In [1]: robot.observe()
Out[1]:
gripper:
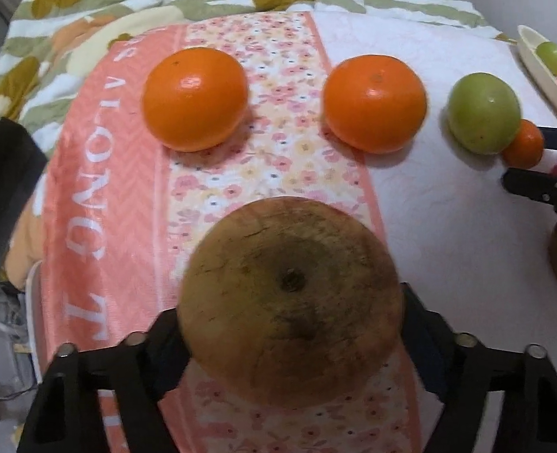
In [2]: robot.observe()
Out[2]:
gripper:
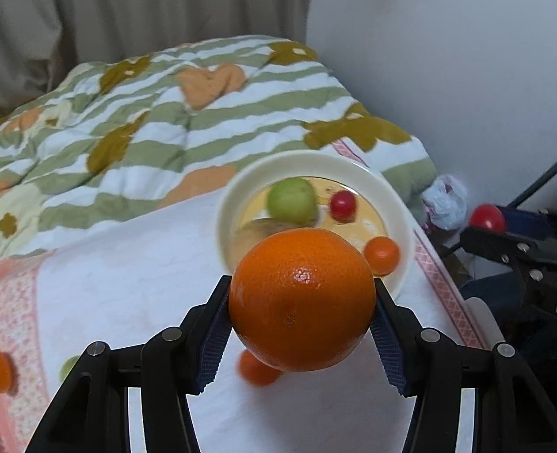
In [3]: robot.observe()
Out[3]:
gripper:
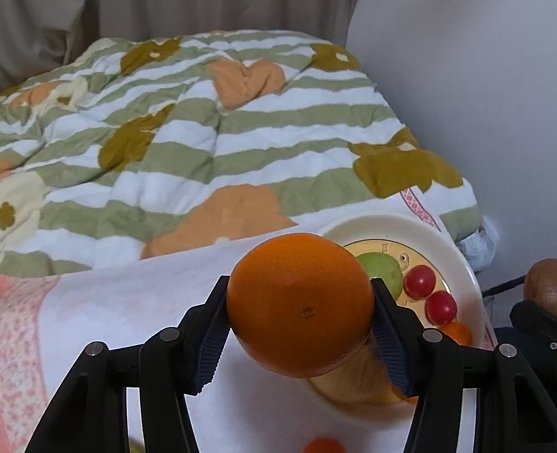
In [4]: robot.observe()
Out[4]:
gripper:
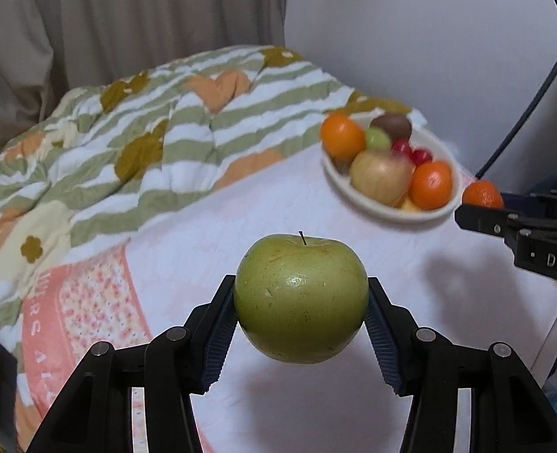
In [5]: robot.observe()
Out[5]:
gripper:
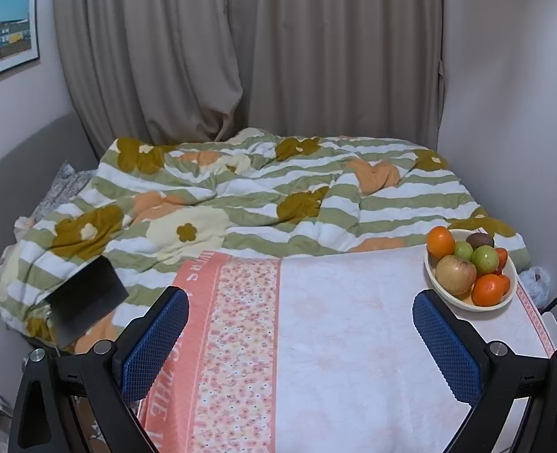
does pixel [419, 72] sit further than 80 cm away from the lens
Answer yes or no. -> Yes.
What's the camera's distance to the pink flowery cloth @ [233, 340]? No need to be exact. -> 38 cm.
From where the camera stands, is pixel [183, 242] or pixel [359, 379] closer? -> Pixel [359, 379].
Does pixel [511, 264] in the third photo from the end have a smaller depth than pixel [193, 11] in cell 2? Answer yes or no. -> Yes.
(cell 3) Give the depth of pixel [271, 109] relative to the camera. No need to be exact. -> 64 cm.
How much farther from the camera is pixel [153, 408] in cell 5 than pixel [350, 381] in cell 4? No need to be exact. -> 6 cm.
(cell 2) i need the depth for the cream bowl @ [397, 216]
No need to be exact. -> 27 cm.
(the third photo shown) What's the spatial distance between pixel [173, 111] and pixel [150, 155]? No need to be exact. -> 14 cm.
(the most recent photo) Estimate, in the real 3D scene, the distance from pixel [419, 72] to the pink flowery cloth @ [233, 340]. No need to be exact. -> 154 cm.
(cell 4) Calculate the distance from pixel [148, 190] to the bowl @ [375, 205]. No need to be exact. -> 44 cm.
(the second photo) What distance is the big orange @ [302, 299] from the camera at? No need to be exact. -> 8 cm.
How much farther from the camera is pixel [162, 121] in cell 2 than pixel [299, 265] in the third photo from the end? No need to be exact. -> 50 cm.
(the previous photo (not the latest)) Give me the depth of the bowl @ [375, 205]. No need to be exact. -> 28 cm.
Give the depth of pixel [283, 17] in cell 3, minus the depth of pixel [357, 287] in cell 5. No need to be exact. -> 54 cm.
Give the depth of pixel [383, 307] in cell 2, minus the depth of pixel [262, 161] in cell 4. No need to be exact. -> -47 cm.
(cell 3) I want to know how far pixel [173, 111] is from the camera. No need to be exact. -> 53 cm.
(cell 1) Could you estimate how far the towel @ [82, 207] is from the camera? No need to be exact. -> 13 cm.
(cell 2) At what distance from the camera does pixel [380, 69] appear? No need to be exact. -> 75 cm.
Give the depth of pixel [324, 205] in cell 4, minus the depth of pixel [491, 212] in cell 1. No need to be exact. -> 19 cm.
